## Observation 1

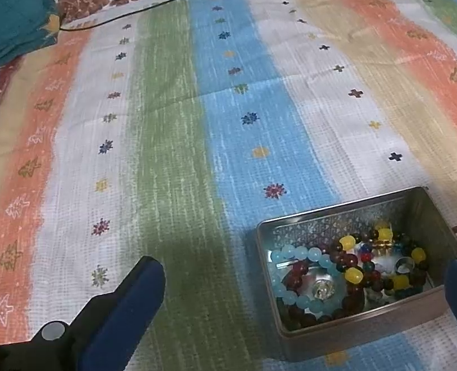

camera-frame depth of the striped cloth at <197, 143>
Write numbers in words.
sixteen inches
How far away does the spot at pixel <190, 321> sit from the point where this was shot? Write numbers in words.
eleven inches
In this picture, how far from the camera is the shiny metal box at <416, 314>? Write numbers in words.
eight inches
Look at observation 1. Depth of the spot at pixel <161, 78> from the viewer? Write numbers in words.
twenty inches
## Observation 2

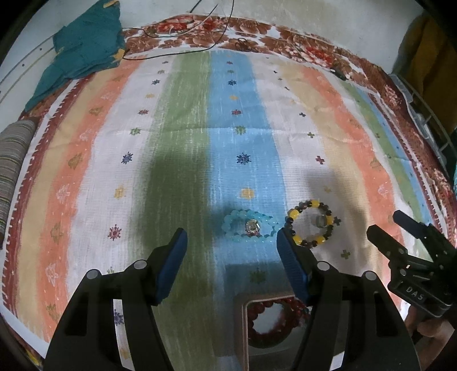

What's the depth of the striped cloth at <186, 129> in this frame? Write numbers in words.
eleven inches
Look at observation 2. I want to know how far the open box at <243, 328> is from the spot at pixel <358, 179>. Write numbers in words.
thirteen inches
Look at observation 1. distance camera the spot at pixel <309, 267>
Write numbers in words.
eleven inches
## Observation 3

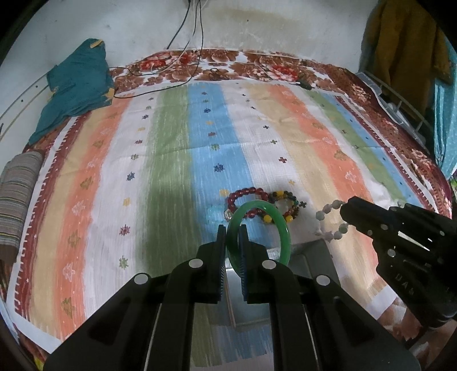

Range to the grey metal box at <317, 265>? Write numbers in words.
nine inches
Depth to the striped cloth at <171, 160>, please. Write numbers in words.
fourteen inches
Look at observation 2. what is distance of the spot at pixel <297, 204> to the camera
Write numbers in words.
ten inches
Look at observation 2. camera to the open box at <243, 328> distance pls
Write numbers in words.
five inches
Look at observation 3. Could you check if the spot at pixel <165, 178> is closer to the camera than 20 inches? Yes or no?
yes
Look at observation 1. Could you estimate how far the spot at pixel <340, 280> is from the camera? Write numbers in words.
ten inches
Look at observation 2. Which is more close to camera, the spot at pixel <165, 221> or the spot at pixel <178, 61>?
the spot at pixel <165, 221>
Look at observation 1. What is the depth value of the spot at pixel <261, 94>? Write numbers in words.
eighteen inches
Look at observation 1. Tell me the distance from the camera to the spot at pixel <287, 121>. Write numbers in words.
sixteen inches
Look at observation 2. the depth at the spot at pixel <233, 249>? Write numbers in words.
eight inches
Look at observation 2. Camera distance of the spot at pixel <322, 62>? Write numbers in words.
twenty-two inches
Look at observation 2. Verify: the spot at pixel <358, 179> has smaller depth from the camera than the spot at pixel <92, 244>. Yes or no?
no
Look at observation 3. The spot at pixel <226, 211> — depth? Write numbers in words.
twelve inches
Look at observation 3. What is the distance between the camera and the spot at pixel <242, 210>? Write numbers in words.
five inches
